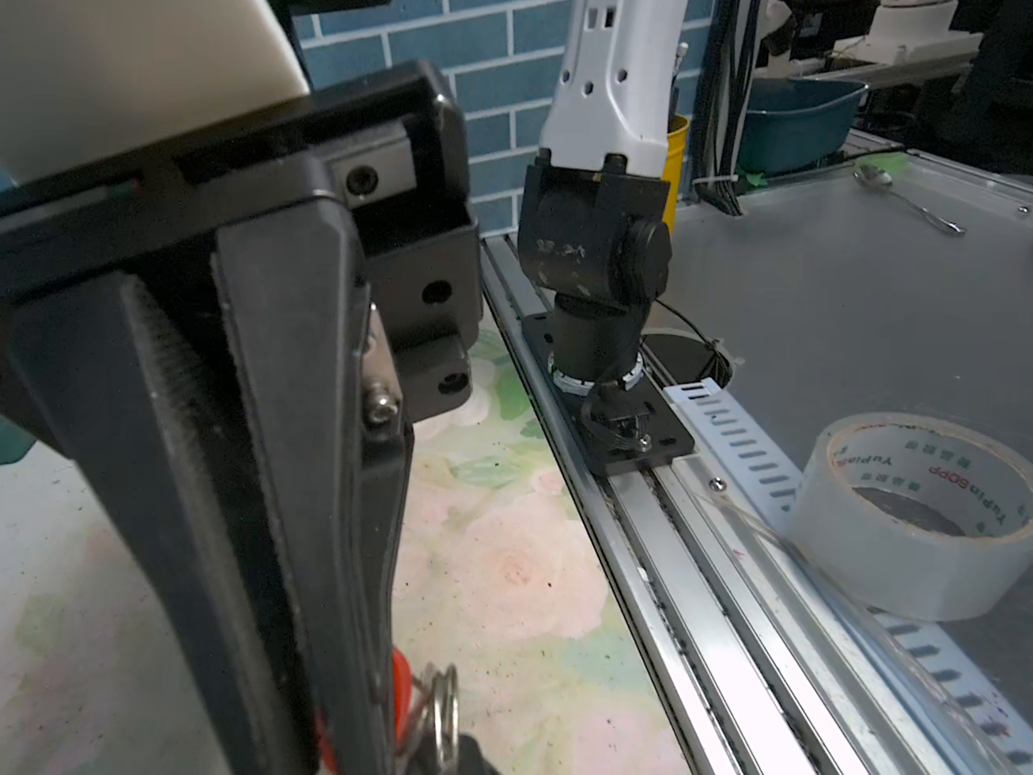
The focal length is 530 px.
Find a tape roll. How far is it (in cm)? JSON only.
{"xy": [964, 518], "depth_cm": 27.9}
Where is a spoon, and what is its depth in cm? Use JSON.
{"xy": [875, 178], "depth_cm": 61.7}
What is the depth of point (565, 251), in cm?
31.9
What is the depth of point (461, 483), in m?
0.363
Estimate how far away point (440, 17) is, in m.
0.512
